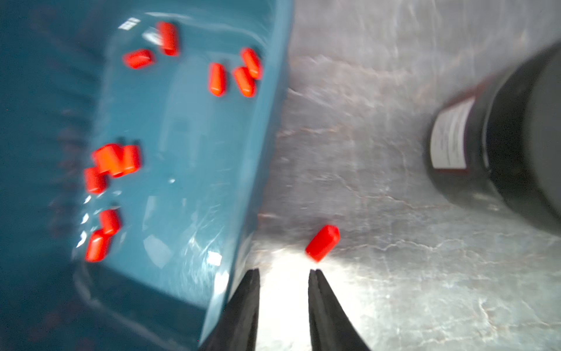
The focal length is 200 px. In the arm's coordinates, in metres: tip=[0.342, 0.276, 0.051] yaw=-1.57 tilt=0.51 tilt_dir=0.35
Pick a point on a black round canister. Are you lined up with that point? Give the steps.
Black round canister: pixel (510, 146)
Going straight down, the gripper lands at: (292, 253)
Offset right in the picture: about 0.077 m
Offset up in the picture: about 0.058 m
Picture right, in the arm's axes = (cos(yaw), sin(yaw)) = (cos(-1.57), sin(-1.57)) = (0.001, -1.000)
Picture up, in the arm's axes = (-sin(yaw), cos(yaw)) = (1.000, 0.001)
Move = offset right * picture right + offset up * picture up = 0.077 * (0.001, -1.000) + 0.058 * (1.000, 0.001) = (0.058, -0.077) m
New position = tip + move = (0.342, 0.276) + (0.058, -0.077) = (0.400, 0.199) m
Length of the move = sqrt(0.058^2 + (-0.077)^2) = 0.096 m
Lined up (within 0.02 m)? 0.096 >= 0.02, so no
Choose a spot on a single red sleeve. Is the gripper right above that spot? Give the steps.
Single red sleeve: pixel (322, 242)
Going straight down, the gripper lands at: (292, 253)
Offset right in the picture: about 0.019 m
Offset up in the picture: about 0.010 m
Picture right, in the arm's axes = (cos(yaw), sin(yaw)) = (cos(-1.57), sin(-1.57)) = (0.001, -1.000)
Picture up, in the arm's axes = (-sin(yaw), cos(yaw)) = (1.000, 0.001)
Move = offset right * picture right + offset up * picture up = 0.019 * (0.001, -1.000) + 0.010 * (1.000, 0.001) = (0.010, -0.019) m
New position = tip + move = (0.342, 0.276) + (0.010, -0.019) = (0.352, 0.257) m
Length of the move = sqrt(0.010^2 + (-0.019)^2) = 0.021 m
Lined up (within 0.02 m)? 0.021 >= 0.02, so no
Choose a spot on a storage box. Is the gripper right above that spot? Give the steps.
Storage box: pixel (188, 130)
Going straight down, the gripper lands at: (292, 253)
Offset right in the picture: about -0.075 m
Offset up in the picture: about 0.078 m
Picture right, in the arm's axes = (cos(yaw), sin(yaw)) = (cos(-1.57), sin(-1.57)) = (0.001, -1.000)
Picture up, in the arm's axes = (-sin(yaw), cos(yaw)) = (1.000, 0.001)
Move = offset right * picture right + offset up * picture up = -0.075 * (0.001, -1.000) + 0.078 * (1.000, 0.001) = (0.078, 0.075) m
New position = tip + move = (0.342, 0.276) + (0.078, 0.075) = (0.420, 0.351) m
Length of the move = sqrt(0.078^2 + 0.075^2) = 0.108 m
Lined up (within 0.02 m)? 0.108 >= 0.02, so no
